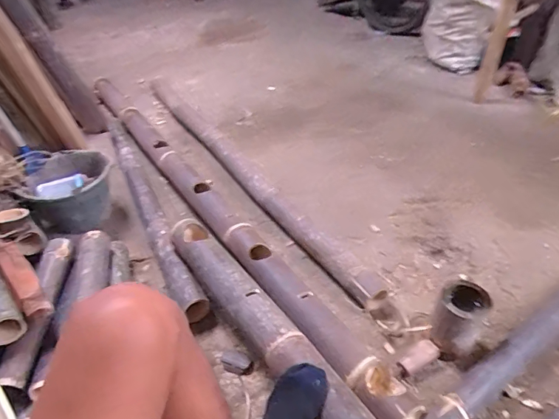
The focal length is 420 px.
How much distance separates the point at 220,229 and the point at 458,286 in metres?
0.623

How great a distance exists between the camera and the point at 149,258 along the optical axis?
113.8 cm

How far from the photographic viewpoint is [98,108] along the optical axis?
1.910 meters

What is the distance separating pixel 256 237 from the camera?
1.103 meters

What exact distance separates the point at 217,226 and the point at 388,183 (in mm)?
597

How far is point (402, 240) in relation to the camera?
1.165 metres

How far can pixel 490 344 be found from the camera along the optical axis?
2.861 feet

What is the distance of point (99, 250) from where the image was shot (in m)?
1.021

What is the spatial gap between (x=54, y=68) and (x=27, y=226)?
100.2 centimetres

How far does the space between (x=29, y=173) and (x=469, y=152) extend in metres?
1.445

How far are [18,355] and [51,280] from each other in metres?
0.229

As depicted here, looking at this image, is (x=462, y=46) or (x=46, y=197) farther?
(x=462, y=46)

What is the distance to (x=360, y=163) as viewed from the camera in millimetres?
1507

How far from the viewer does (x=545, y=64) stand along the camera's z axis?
1.795 m

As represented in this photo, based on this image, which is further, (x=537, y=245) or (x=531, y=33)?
(x=531, y=33)

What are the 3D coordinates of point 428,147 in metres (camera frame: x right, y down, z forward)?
(0.540, -0.226, 1.537)

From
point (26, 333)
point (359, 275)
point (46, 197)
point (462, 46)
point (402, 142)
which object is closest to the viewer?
point (26, 333)

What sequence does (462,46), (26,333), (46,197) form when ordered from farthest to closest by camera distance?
(462,46) > (46,197) > (26,333)

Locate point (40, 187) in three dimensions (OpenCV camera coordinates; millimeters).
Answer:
(-695, -65, 1221)

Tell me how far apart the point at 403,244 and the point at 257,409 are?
0.585 metres

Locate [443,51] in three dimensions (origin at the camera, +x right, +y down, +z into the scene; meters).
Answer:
(0.764, -0.739, 1.979)

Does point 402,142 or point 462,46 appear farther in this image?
point 462,46

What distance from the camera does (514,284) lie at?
101.6 cm
